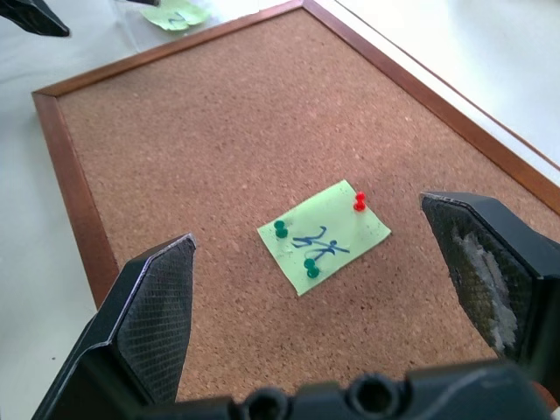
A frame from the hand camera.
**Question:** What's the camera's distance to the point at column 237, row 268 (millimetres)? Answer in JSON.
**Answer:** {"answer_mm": 216}

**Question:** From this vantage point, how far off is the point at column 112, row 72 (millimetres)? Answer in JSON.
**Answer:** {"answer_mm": 320}

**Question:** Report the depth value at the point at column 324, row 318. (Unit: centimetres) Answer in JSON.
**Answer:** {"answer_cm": 19.9}

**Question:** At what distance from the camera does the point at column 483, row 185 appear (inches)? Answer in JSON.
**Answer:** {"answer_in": 10.0}

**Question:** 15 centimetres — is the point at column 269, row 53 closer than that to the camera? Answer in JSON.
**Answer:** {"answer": false}

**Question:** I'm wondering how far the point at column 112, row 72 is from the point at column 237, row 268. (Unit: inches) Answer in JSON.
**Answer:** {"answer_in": 9.3}

